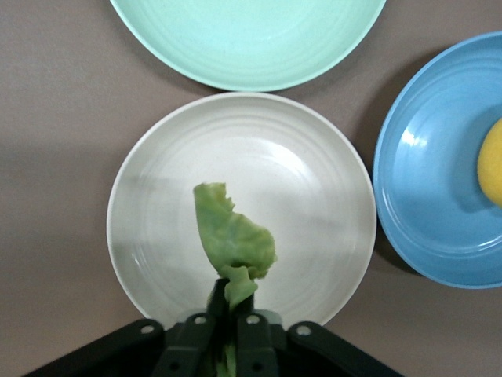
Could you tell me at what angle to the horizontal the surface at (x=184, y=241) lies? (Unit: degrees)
2
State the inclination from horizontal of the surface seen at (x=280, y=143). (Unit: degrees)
20
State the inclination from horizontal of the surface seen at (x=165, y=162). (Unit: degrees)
23
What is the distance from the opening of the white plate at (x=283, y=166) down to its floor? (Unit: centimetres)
2.1
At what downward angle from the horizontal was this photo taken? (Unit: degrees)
80
